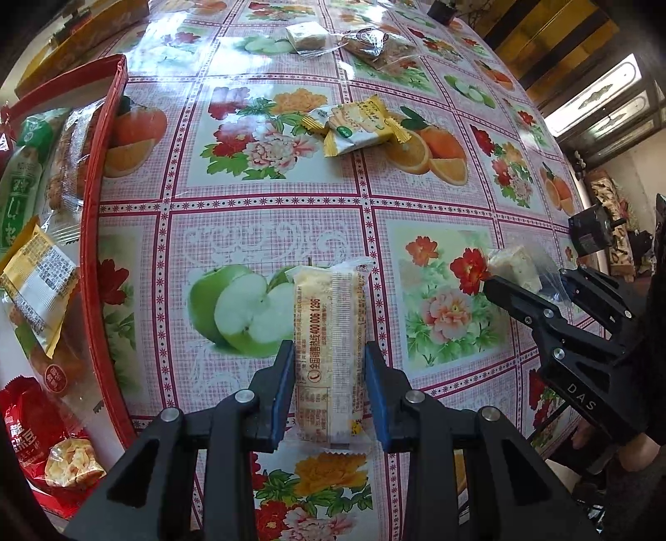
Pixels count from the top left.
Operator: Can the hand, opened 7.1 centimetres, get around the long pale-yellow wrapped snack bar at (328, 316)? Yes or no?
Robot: Yes.
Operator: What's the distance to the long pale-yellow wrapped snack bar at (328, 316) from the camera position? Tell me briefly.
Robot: 10.9 centimetres from the camera.
